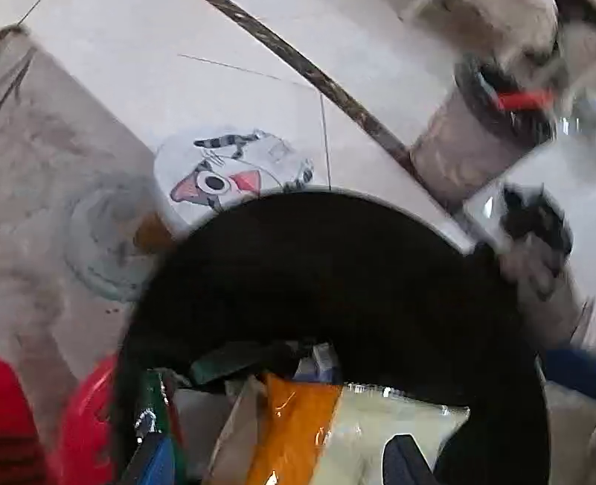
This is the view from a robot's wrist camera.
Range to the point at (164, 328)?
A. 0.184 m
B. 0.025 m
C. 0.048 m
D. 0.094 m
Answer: A
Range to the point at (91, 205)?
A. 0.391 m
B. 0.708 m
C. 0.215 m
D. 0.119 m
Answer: B
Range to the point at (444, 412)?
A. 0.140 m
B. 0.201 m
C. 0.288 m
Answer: B
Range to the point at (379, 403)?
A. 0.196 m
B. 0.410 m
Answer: A
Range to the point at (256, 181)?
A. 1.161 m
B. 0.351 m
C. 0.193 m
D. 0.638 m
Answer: D
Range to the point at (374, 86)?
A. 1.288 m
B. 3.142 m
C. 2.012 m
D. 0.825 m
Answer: A
